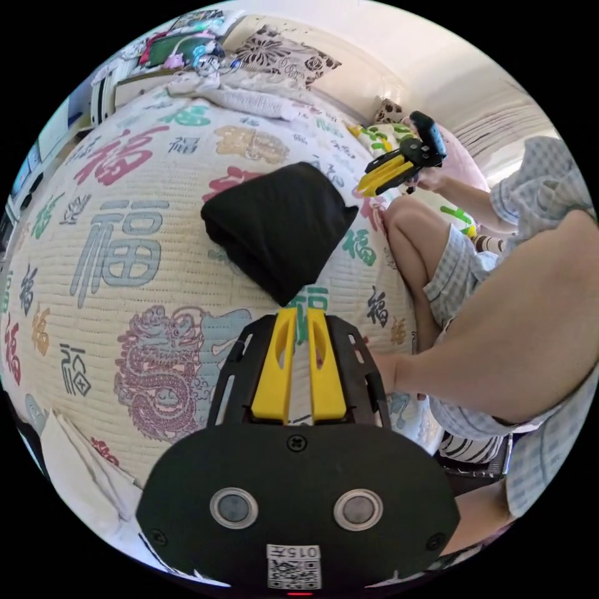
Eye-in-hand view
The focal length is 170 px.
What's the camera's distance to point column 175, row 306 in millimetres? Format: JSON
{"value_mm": 169}
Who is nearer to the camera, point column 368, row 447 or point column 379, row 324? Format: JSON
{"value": "point column 368, row 447"}
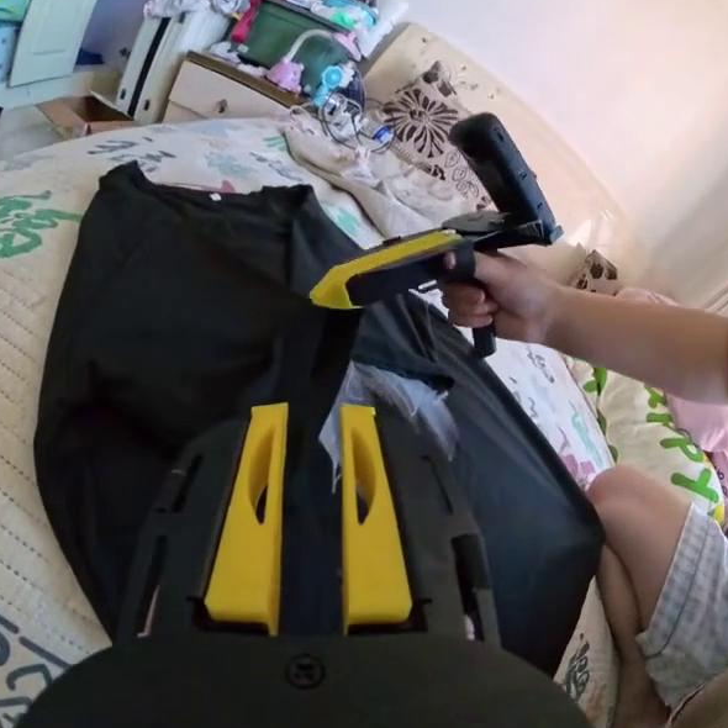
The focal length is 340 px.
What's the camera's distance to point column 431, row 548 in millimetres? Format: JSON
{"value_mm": 70}
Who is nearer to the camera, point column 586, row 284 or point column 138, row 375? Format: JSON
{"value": "point column 138, row 375"}
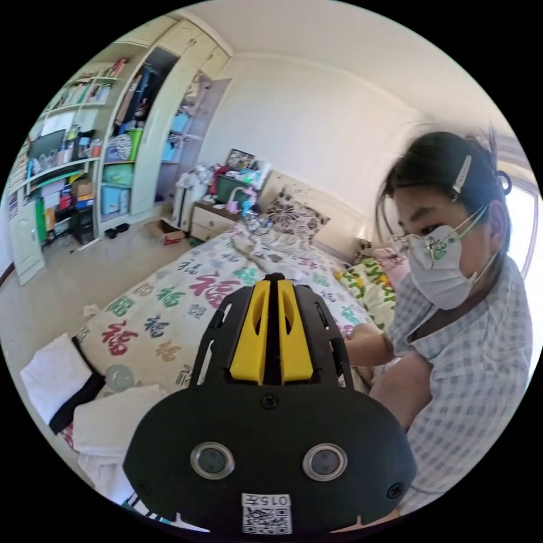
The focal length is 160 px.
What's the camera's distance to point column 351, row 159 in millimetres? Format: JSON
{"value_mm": 1481}
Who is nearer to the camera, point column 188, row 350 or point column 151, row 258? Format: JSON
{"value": "point column 188, row 350"}
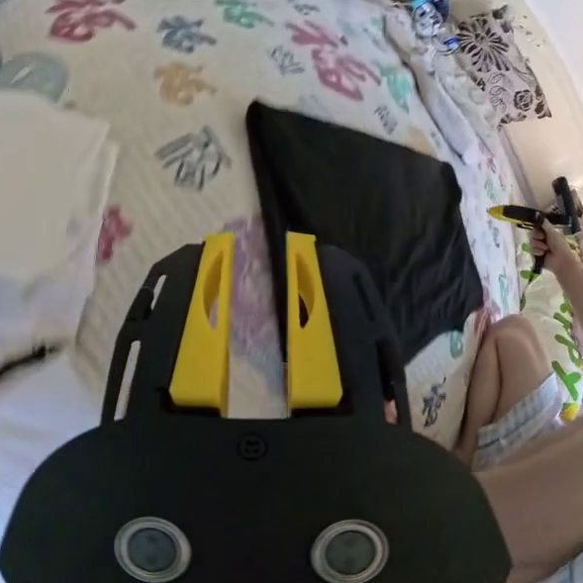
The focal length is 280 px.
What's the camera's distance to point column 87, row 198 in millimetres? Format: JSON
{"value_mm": 173}
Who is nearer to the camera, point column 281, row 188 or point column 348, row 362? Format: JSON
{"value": "point column 348, row 362"}
